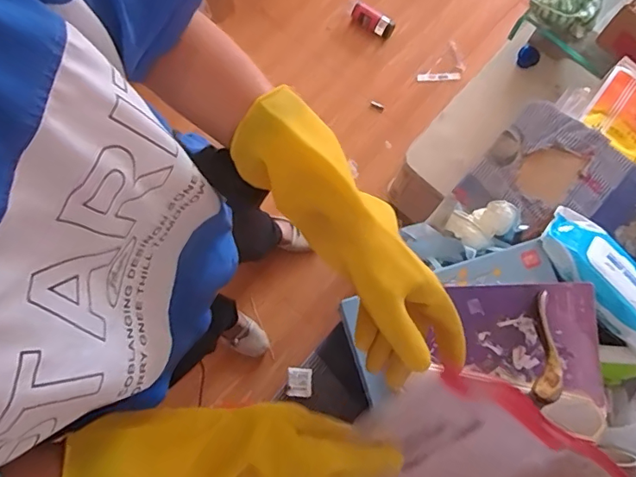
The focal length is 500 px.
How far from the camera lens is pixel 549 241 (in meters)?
0.568

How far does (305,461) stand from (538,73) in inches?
39.77

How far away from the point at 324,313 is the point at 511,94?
725 mm

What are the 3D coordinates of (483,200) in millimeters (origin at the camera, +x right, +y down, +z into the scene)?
(218, -50, 650)

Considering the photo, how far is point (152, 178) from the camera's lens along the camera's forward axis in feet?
1.073

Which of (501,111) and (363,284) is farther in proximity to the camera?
(501,111)

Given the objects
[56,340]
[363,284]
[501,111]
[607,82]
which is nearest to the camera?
[56,340]

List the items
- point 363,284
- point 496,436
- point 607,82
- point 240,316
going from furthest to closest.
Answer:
point 240,316
point 607,82
point 496,436
point 363,284

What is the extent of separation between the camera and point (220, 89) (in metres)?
0.383

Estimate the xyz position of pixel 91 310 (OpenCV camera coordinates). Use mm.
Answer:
(-146, 46, 326)

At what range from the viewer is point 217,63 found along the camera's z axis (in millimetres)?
382

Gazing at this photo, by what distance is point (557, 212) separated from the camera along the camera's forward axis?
0.621 meters

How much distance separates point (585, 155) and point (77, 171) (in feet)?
2.086

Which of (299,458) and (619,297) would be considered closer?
(299,458)

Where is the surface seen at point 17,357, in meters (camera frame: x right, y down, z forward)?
(-0.159, 0.063, 0.269)

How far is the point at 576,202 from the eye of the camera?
2.132 feet

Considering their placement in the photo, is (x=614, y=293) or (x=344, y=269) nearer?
(x=344, y=269)

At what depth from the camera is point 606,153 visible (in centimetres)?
66.8

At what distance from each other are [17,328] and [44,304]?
0.068 feet

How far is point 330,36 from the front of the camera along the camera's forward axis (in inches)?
58.45

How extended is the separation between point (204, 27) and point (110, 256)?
18.8cm

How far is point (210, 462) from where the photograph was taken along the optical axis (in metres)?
0.395

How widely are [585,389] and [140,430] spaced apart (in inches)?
17.73
